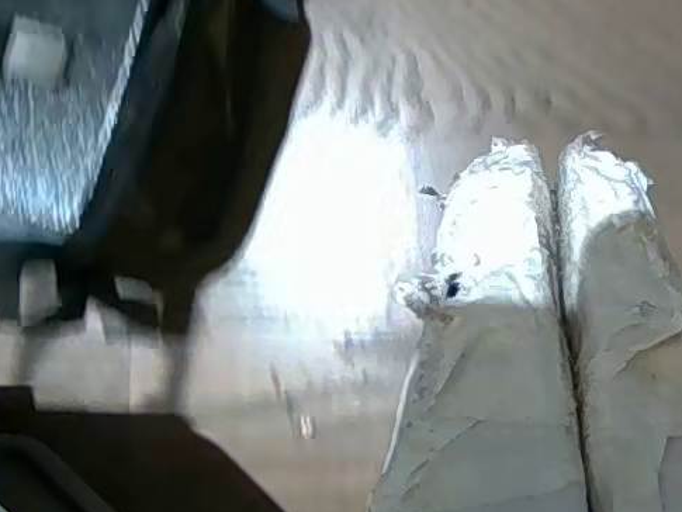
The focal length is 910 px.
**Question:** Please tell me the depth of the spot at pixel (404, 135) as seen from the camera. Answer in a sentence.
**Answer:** Seen from the camera, the spot at pixel (404, 135) lies at a depth of 609 millimeters.

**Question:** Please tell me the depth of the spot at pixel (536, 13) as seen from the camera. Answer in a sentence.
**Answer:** Seen from the camera, the spot at pixel (536, 13) lies at a depth of 598 millimeters.

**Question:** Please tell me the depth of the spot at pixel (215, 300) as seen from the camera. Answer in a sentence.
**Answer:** Seen from the camera, the spot at pixel (215, 300) lies at a depth of 627 millimeters.

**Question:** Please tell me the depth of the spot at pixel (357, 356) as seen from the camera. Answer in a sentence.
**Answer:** Seen from the camera, the spot at pixel (357, 356) lies at a depth of 608 millimeters.

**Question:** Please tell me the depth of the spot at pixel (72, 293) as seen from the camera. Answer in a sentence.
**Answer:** Seen from the camera, the spot at pixel (72, 293) lies at a depth of 562 millimeters.

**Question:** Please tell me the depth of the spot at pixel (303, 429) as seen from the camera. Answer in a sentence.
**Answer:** Seen from the camera, the spot at pixel (303, 429) lies at a depth of 613 millimeters.

